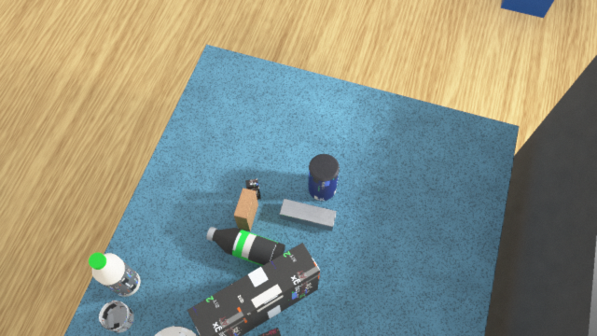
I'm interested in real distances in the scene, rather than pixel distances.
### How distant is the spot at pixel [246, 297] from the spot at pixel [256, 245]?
~17.4 cm.

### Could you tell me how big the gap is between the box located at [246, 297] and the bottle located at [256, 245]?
~1.4 cm.

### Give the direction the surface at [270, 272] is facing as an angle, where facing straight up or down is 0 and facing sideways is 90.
~0°.

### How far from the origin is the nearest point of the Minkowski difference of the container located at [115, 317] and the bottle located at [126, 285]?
~1.8 cm.

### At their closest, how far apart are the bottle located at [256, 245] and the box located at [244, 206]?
~1.0 cm.

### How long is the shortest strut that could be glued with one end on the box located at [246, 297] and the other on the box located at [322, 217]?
~9.2 cm.

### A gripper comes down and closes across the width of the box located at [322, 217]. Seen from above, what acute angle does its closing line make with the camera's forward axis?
~14°.

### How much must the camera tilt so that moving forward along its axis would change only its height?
~25°.

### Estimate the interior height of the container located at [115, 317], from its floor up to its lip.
~4.4 cm.

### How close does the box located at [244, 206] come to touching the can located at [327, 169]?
~12.2 cm.

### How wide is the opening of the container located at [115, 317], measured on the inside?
~5.6 cm.

